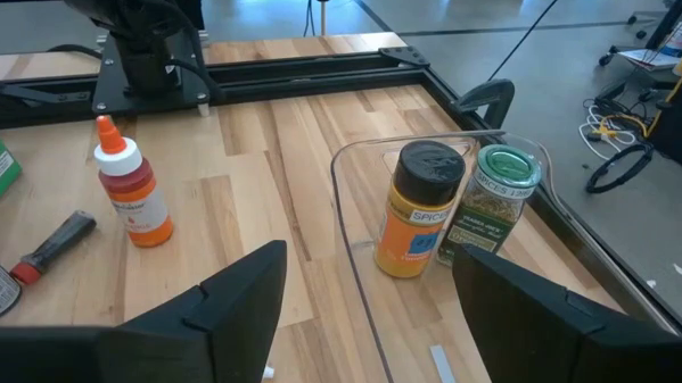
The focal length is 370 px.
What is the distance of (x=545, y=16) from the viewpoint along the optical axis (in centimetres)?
331.9

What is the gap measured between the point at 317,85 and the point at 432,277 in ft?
0.999

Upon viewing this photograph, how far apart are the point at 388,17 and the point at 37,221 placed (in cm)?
312.3

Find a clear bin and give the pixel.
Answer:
[364,252]

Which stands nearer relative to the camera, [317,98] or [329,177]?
[329,177]

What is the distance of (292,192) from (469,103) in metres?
0.264

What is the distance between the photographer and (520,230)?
0.360 m

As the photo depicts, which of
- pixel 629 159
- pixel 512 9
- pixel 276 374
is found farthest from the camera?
pixel 512 9

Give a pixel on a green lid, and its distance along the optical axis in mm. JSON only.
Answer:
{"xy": [509, 163], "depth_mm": 254}

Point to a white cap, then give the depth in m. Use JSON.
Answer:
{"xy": [120, 159], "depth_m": 0.254}

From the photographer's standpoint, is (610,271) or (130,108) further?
(130,108)

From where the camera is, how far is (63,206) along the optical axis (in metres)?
0.338

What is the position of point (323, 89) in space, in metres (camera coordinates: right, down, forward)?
(-0.023, -0.140, 0.504)

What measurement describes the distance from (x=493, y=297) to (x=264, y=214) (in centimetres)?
28.9

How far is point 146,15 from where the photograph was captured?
370 millimetres

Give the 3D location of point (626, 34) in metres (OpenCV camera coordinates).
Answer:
(2.464, -1.354, 3.132)

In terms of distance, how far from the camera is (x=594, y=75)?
2539 millimetres

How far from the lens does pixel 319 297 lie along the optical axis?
29.5cm

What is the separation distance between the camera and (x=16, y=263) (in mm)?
295

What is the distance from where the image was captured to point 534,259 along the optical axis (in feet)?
1.103

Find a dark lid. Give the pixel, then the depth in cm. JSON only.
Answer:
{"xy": [429, 171], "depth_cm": 23.6}
